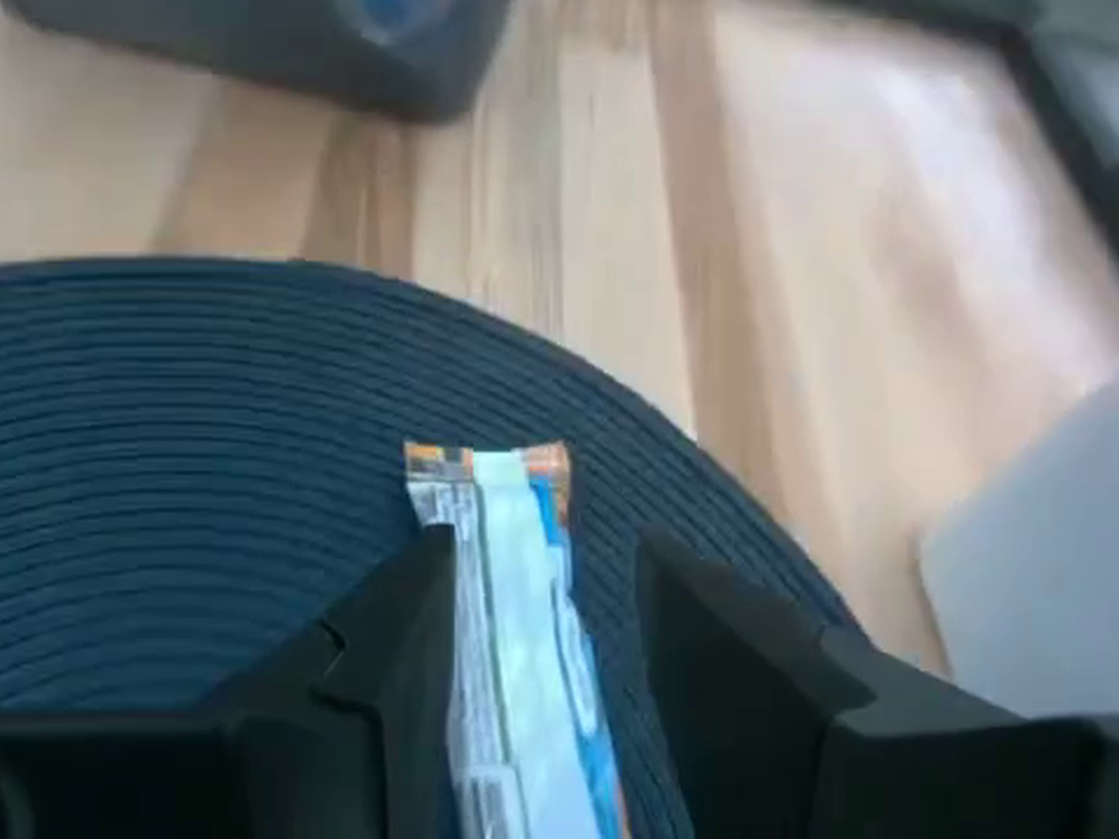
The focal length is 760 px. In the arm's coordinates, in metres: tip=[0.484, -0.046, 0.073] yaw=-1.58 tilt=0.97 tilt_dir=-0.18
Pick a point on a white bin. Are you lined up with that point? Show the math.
White bin: at (1071, 560)
Where the gripper would land if lowered straight down: (429, 698)
Offset right in the picture ≈ 0.146 m
Offset up in the picture ≈ 0.029 m
Picture right, in the arm's axes = (cos(yaw), sin(yaw)) = (cos(-1.58), sin(-1.58)) = (-0.009, -1.000)
Picture up, in the arm's axes = (-sin(yaw), cos(yaw)) = (1.000, -0.009)
Move = offset right × picture right + offset up × picture up = 0.146 × (-0.009, -1.000) + 0.029 × (1.000, -0.009) = (0.028, -0.146) m
Target = tip + move = (0.484, -0.046) + (0.028, -0.146) = (0.512, -0.192) m
Length of the move = √(0.028² + (-0.146)²) = 0.149 m
Lined up (within 0.02 m)? 0.149 ≥ 0.02, so no
